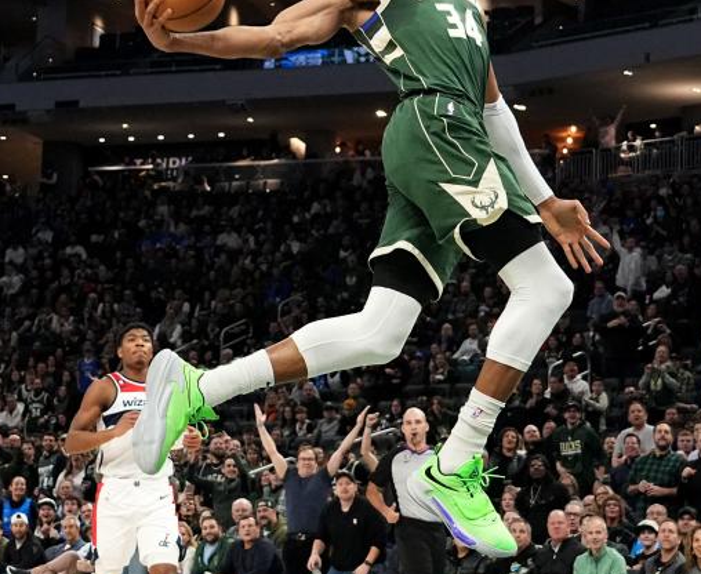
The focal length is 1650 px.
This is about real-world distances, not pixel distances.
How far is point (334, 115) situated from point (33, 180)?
35.2 feet

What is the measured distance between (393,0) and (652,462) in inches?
365

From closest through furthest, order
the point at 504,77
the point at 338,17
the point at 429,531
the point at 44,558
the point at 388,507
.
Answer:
the point at 338,17 < the point at 429,531 < the point at 388,507 < the point at 44,558 < the point at 504,77

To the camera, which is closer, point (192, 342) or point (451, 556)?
point (451, 556)

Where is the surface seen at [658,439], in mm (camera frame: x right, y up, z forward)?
(2631, -1300, 14190)

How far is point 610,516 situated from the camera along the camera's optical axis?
13489 millimetres

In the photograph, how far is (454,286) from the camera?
24976 millimetres

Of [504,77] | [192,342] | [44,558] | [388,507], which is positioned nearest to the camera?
[388,507]

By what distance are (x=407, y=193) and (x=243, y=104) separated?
105 feet

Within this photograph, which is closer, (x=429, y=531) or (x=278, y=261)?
(x=429, y=531)

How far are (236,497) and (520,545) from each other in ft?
12.9

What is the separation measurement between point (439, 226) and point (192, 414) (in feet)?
3.39

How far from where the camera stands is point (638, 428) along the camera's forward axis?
15.0 meters

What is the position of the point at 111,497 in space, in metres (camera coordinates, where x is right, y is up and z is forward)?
(-1.52, -1.34, 10.50)

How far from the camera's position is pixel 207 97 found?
121ft

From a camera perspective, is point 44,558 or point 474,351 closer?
point 44,558

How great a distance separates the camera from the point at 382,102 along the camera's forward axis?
3704cm

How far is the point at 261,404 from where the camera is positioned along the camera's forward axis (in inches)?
853

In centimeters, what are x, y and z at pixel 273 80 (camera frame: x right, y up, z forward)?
(-169, 456, 3642)

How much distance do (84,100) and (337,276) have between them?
12.1 m

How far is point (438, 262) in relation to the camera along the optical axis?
5.54m

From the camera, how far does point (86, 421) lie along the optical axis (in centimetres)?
1012

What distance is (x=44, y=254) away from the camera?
33634 millimetres
